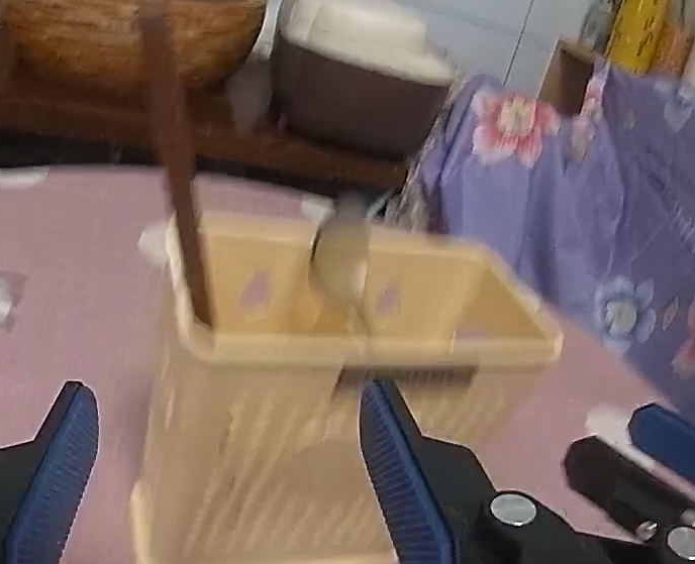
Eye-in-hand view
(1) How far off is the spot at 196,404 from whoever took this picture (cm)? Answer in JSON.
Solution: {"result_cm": 18.1}
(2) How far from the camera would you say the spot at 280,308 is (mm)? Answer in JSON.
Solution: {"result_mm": 252}
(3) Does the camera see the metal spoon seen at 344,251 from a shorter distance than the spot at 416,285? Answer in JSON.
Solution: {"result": true}
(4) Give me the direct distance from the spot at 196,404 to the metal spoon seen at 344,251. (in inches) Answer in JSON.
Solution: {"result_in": 3.2}
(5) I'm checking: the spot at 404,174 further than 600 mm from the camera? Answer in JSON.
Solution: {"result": true}
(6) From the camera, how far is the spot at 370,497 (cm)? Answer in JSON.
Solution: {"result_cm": 24.7}
